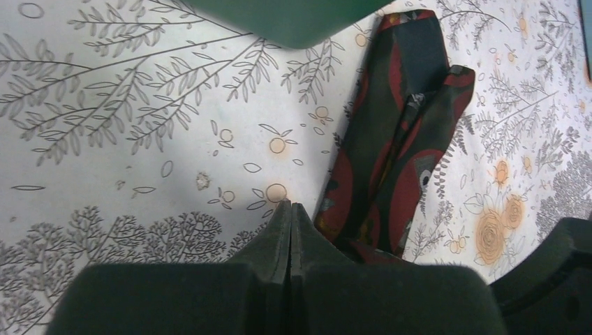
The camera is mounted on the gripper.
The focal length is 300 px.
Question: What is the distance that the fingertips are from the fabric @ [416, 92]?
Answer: I'd put it at 117 millimeters.

